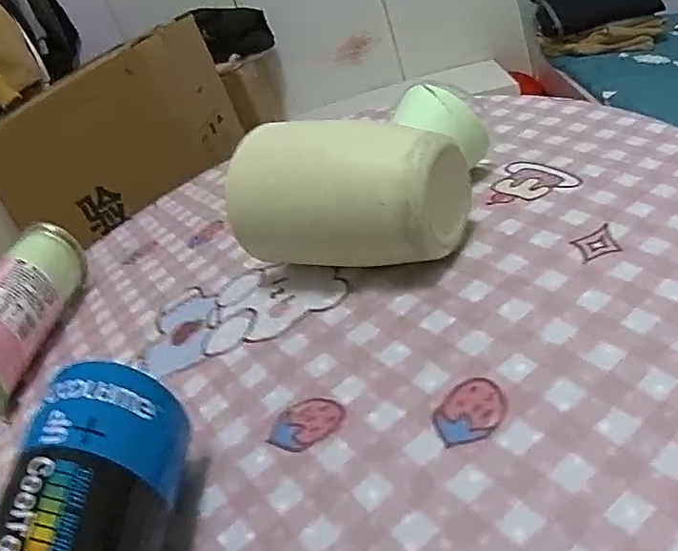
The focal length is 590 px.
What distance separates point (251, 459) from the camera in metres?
0.227

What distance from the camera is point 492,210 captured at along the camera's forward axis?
315mm

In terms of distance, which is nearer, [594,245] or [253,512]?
[253,512]

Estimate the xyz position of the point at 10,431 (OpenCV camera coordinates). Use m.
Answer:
(-0.211, 0.085, 0.322)

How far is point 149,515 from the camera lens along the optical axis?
0.175 meters

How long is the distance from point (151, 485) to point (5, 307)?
0.236 m

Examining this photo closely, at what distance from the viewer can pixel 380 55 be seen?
1.661m

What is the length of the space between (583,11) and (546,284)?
1.353 metres

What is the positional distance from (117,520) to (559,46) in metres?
1.521

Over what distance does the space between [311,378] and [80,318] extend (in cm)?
23.5

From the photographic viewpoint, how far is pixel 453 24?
160.1cm

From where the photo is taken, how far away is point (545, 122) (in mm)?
392

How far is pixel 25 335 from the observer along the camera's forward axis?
1.168ft

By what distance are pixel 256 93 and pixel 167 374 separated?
1315 mm

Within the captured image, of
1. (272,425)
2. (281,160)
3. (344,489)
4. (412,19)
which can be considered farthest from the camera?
(412,19)

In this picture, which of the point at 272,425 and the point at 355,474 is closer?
the point at 355,474

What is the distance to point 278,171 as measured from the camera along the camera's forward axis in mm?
282

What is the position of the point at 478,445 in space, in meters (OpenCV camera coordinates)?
(0.048, 0.058, 0.192)

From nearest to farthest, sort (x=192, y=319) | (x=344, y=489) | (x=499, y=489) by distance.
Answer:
(x=499, y=489), (x=344, y=489), (x=192, y=319)

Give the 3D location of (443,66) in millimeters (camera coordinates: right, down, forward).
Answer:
(288, -636, 1671)

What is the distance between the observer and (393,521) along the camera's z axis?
17.9cm

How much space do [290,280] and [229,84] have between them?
3.897ft

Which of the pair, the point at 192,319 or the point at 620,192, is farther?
the point at 192,319
